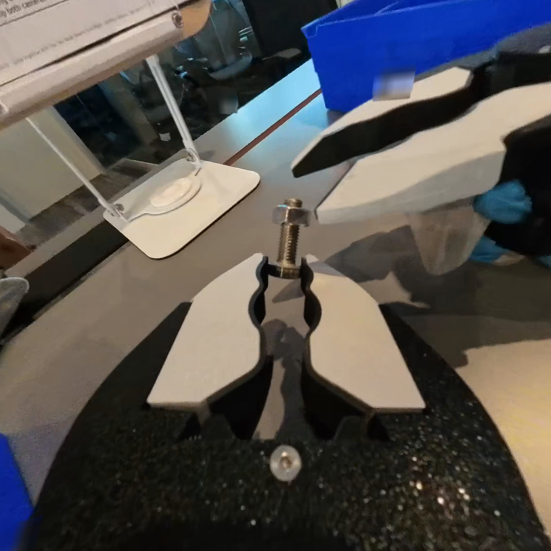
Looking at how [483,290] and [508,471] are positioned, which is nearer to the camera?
[508,471]

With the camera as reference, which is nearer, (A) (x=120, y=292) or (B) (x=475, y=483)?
(B) (x=475, y=483)

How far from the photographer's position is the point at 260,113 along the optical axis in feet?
1.664

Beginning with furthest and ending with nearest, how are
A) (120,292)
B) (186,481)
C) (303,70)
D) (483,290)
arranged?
(303,70) → (120,292) → (483,290) → (186,481)

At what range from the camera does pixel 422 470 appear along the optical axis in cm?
4.8

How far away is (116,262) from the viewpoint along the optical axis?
31.7cm

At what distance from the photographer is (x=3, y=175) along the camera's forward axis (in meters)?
2.696

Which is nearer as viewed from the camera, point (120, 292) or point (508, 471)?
point (508, 471)

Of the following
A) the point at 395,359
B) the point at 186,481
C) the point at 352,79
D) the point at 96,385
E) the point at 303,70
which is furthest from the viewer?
the point at 303,70

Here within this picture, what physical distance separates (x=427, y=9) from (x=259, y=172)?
22.0 centimetres

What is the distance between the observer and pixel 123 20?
26.3 cm

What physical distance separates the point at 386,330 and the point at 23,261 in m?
0.509

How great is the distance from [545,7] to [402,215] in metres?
0.159

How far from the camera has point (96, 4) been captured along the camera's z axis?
0.248m

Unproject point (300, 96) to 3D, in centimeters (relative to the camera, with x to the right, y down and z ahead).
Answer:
(4.9, -33.6, 50.0)

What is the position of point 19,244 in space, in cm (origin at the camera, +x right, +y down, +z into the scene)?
(-174.8, -21.5, 188.2)

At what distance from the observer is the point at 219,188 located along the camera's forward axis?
1.149ft

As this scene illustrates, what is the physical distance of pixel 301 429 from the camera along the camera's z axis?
0.144 m

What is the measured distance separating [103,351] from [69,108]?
3.781m

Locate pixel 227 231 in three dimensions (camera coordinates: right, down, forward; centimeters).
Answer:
(-5.1, -4.7, 28.8)

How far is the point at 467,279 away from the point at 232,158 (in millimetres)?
360

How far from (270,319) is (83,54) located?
291mm

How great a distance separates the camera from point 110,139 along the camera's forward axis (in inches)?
127.66
